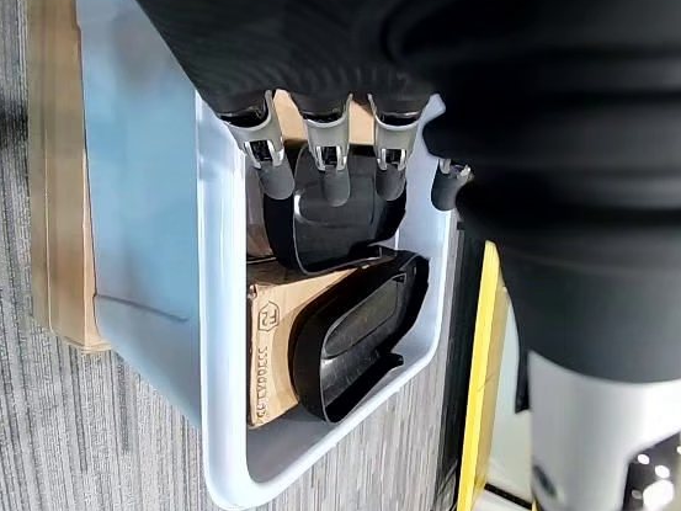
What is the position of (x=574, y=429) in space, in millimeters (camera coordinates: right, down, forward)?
(38, 28, 60)

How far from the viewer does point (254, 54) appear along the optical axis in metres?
0.08

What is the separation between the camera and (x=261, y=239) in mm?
344

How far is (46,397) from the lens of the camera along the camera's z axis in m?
0.48

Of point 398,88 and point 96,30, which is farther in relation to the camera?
point 96,30

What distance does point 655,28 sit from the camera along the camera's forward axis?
4.0 centimetres

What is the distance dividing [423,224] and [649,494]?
0.48 m

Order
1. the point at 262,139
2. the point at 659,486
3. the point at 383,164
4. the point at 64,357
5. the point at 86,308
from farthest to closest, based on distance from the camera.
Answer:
the point at 64,357 > the point at 86,308 > the point at 383,164 > the point at 262,139 > the point at 659,486

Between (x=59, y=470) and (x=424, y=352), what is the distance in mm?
504

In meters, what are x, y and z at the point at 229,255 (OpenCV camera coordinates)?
(-0.064, 0.000, 0.227)

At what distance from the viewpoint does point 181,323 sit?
292 millimetres

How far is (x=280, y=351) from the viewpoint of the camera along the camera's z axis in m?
0.33

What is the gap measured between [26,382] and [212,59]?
0.55 metres

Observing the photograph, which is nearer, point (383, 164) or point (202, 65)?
point (202, 65)

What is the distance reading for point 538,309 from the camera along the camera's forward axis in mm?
59

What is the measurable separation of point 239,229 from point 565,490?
0.664ft

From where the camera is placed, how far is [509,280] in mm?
65

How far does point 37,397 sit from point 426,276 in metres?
0.51

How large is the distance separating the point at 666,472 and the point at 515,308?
0.113 ft

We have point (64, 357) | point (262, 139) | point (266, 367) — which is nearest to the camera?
point (262, 139)

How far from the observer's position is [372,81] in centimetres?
8.7

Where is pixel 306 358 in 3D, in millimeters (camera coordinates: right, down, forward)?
(-30, 90, 330)

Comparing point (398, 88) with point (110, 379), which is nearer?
point (398, 88)
